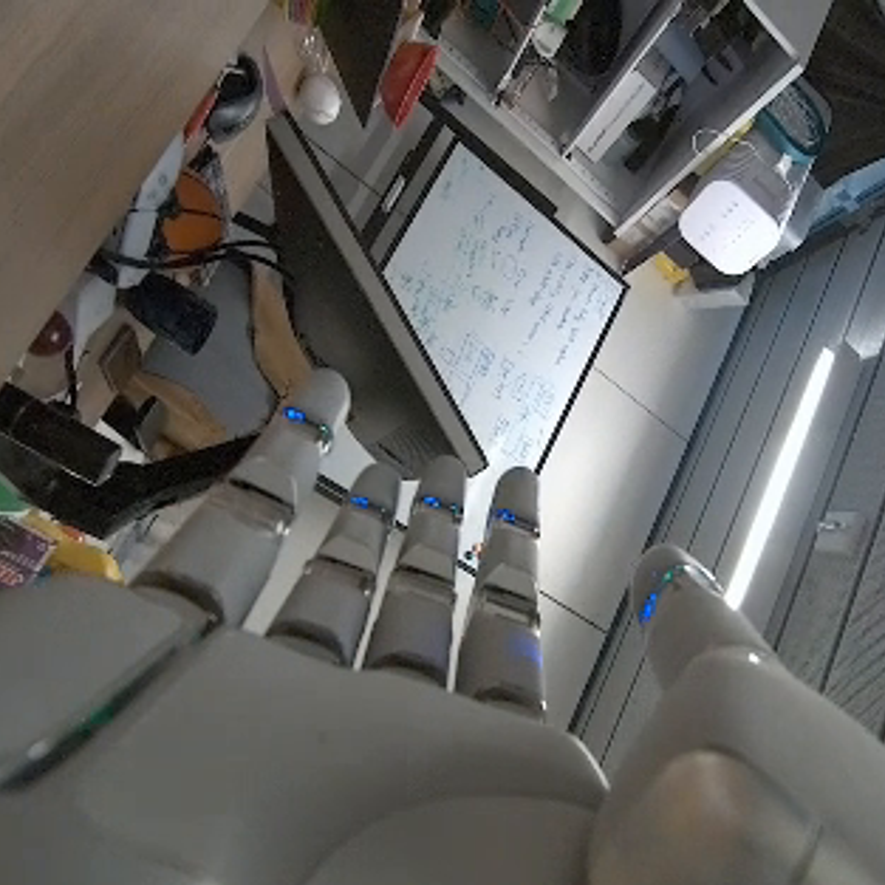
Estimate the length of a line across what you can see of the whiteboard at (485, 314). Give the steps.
Actual size ≈ 75.1 cm
Edge pixels: (400, 241), (574, 390)
Apparent size = √((574 - 400)² + (390 - 241)²) = 229 px
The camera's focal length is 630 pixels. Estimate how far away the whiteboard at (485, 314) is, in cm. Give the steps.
Distance from the camera = focal length × actual size / apparent size = 630 × 75.1 / 229 = 206.6 cm
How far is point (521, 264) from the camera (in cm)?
221.6
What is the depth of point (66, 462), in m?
0.490
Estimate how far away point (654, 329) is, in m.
2.741
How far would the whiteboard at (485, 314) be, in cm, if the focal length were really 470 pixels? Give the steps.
Distance from the camera = focal length × actual size / apparent size = 470 × 75.1 / 229 = 154.1 cm
